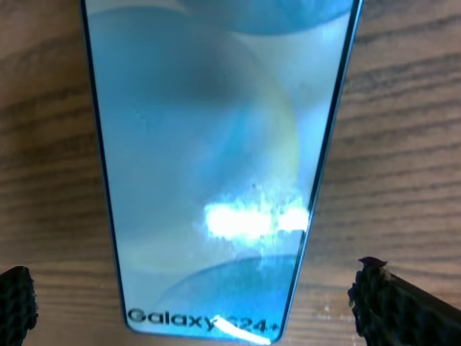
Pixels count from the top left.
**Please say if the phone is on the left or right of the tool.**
Right.

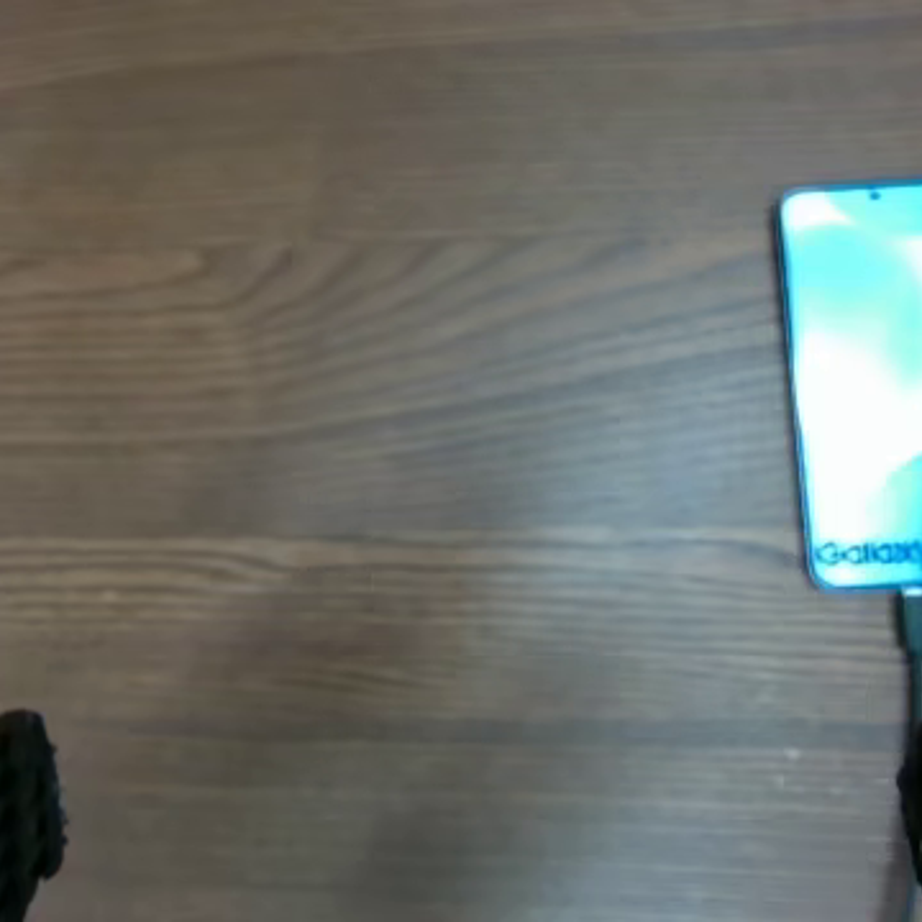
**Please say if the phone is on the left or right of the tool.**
Right.

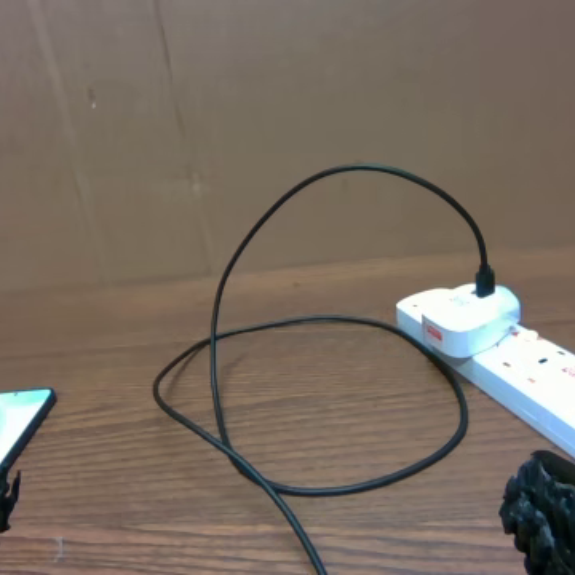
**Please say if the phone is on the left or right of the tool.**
Left.

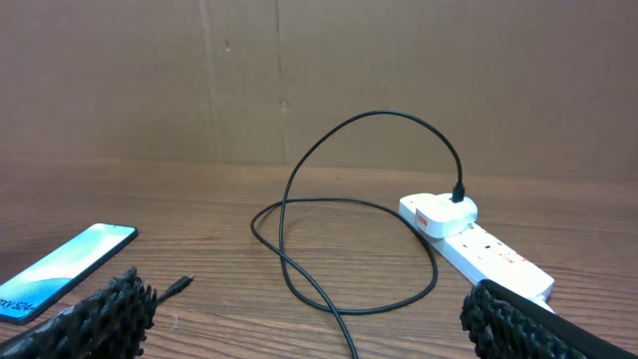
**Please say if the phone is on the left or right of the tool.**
Left.

